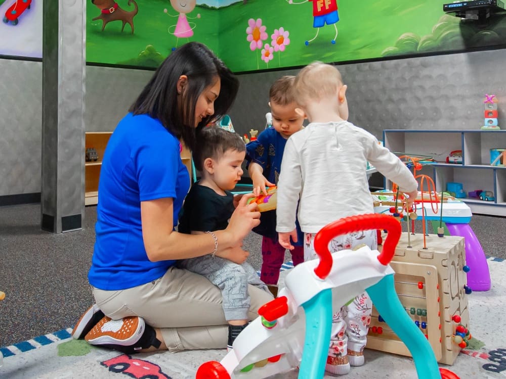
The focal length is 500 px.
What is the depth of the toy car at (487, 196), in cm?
478.1
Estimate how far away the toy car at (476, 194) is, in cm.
494.1
